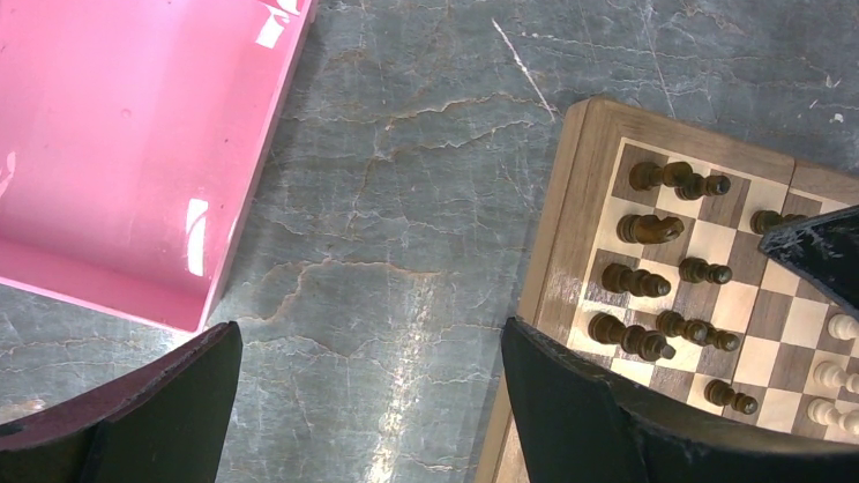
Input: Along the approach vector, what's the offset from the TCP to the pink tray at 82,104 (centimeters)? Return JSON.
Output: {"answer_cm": 14.2}
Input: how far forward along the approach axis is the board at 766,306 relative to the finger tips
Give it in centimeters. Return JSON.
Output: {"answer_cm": 10.0}
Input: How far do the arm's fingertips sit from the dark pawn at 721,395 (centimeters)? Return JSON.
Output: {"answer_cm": 27.0}
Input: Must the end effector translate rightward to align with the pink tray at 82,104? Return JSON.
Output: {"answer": false}
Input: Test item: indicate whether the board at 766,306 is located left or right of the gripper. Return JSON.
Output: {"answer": "right"}
